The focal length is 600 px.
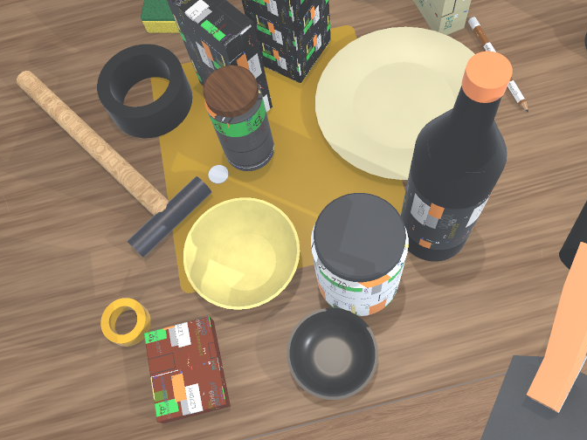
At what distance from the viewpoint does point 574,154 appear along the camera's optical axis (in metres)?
0.702

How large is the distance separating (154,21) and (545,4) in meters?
0.511

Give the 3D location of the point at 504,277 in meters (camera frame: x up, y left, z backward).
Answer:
(-0.062, -0.228, -0.656)

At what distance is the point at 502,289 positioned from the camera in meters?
0.652

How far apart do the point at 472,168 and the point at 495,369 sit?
0.818 feet

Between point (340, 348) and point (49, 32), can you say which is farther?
point (49, 32)

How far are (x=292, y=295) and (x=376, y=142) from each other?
0.211 m

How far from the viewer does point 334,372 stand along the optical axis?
63.1 cm

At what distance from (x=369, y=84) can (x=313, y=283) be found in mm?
265

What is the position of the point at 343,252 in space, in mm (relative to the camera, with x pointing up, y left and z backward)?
(-29, -45, -536)

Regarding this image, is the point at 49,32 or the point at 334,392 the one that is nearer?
the point at 334,392

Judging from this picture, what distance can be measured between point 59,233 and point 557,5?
2.259 ft

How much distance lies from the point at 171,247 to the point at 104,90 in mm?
214

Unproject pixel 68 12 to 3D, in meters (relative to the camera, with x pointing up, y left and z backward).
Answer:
(0.294, 0.319, -0.851)

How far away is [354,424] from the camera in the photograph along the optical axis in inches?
56.46

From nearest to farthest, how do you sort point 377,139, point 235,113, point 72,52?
point 235,113
point 377,139
point 72,52

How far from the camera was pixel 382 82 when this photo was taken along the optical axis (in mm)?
756

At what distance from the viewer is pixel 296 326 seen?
630 millimetres

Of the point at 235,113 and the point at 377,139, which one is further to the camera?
the point at 377,139

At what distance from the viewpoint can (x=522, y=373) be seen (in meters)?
0.327

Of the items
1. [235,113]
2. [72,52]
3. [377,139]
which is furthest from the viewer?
[72,52]

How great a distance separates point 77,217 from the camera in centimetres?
72.9

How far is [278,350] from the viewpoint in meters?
0.649
